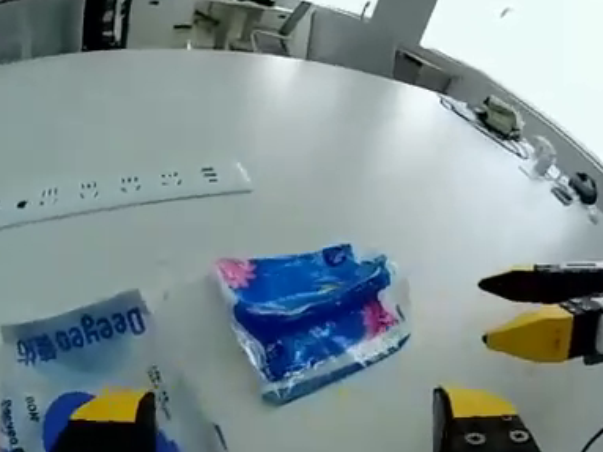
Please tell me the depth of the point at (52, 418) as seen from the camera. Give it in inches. 4.6 inches or so.
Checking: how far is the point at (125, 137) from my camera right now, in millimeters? Roughly 345 millimeters from the viewpoint.
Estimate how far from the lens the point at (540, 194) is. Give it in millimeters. I'd say 723 millimeters.
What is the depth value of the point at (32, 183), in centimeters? Maybe 24.7 centimeters.
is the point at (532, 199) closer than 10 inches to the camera no
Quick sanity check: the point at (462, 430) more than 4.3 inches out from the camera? no
